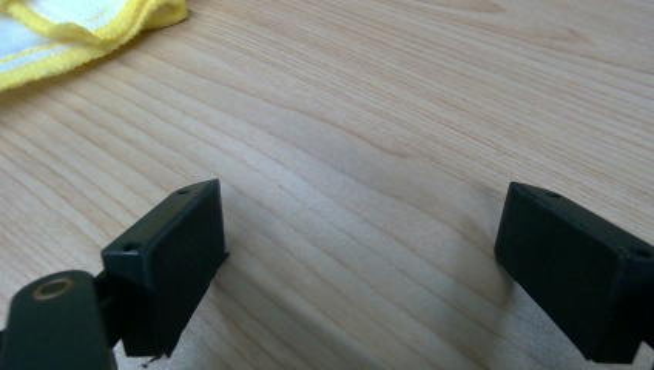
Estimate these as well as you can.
Camera distance of the spot at x=387, y=68, in millimeters? Format: JSON
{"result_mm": 135}
What distance is the spot at x=53, y=94 from the camera at, in millimeters? Format: JSON
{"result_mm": 130}
In three-dimensional space, how far apart are the spot at x=104, y=228 and the spot at x=471, y=57, in millimeters? Format: JSON
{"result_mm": 149}
How much farther away does the spot at x=471, y=57 sit than the spot at x=545, y=219, in millimeters? Format: JSON
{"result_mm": 65}
Depth estimate for the spot at x=616, y=174, please. Measure in millimeters. Format: JSON
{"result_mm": 112}
Give an estimate of the distance between the spot at x=387, y=68 and the spot at x=616, y=174. Measure in millimeters. Format: JSON
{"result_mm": 88}
The spot at x=529, y=130 — depth, in millimeters? Format: JSON
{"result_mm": 121}
What distance separates the spot at x=104, y=228 from the camera, in millimeters? Format: JSON
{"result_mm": 104}
